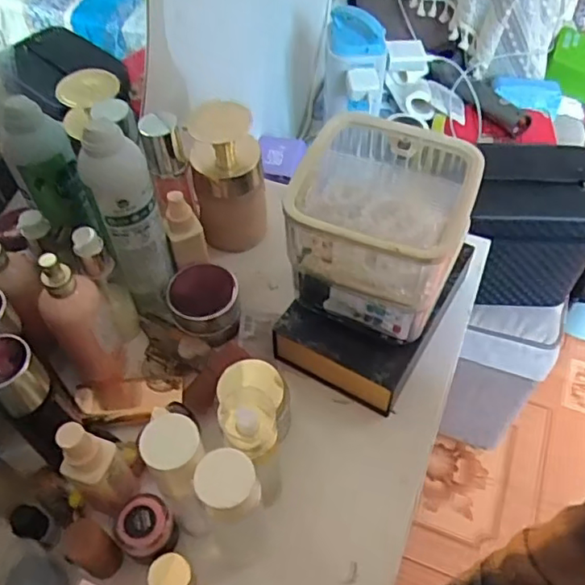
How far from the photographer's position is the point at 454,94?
120.9cm

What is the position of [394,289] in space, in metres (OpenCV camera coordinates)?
(0.085, -0.002, 0.496)

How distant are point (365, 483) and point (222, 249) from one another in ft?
1.04

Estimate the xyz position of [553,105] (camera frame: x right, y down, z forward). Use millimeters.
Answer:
(532, -381, 1206)

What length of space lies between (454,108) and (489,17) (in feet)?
0.56

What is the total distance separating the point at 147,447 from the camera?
39.6 centimetres

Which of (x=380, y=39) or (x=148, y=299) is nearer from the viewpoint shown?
(x=148, y=299)

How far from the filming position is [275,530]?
20.81 inches

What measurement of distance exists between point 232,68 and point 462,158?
1.05 metres

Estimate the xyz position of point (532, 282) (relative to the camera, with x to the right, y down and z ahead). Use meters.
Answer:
(0.377, -0.016, 0.937)

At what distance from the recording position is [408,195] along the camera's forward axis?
1.618 feet

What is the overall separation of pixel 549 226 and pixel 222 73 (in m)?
0.92

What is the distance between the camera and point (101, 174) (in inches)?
19.61

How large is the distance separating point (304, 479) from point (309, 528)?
0.04 metres

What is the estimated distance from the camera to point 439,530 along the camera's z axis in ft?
4.04

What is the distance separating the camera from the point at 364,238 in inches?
17.67

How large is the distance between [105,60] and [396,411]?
0.81 metres

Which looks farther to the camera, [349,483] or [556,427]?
[556,427]

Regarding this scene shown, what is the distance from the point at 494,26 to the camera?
1119mm

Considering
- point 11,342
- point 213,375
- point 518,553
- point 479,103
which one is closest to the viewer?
point 518,553

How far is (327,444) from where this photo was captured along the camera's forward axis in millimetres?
577

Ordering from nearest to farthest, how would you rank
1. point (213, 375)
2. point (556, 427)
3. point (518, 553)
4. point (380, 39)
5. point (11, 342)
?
point (518, 553), point (11, 342), point (213, 375), point (380, 39), point (556, 427)

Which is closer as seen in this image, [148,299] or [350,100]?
[148,299]
